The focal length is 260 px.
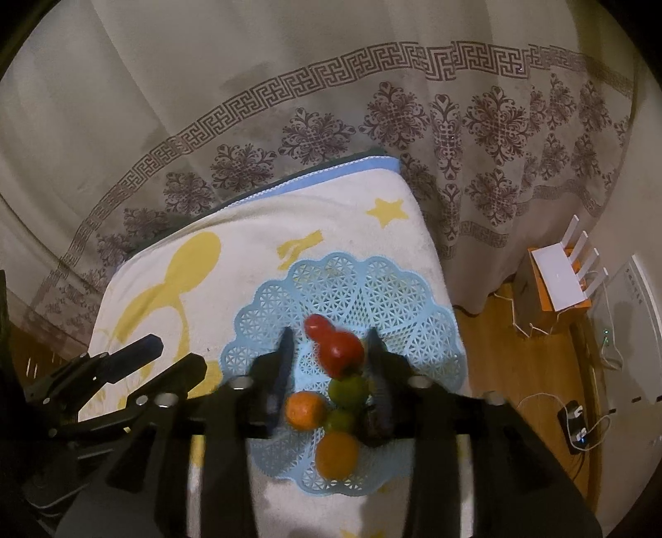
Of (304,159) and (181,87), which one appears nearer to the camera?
(181,87)

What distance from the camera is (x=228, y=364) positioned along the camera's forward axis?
221 mm

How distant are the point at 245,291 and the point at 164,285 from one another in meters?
0.221

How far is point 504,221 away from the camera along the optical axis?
0.437 metres

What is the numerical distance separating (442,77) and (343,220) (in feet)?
0.786

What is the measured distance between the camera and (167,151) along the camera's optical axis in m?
0.393

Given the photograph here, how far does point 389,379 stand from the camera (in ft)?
0.270

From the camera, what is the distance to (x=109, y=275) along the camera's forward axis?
566 millimetres

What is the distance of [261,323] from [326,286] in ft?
0.252

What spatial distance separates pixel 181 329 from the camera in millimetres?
348

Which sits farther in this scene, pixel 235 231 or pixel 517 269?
pixel 517 269

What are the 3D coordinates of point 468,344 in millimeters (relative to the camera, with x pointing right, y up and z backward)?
(513, -270, -803)

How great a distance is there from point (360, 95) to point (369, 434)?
0.451 meters

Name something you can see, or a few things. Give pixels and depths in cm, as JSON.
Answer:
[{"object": "larger orange fruit", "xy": [337, 454], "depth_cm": 15.6}, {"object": "round green fruit", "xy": [348, 389], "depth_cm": 19.7}, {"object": "round orange fruit", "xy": [305, 411], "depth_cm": 19.6}]

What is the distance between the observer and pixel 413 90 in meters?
0.325

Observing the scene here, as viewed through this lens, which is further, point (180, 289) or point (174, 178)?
point (174, 178)

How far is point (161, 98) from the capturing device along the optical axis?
0.292m

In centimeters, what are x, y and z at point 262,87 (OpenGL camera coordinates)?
(-10.6, 29.7, -32.5)
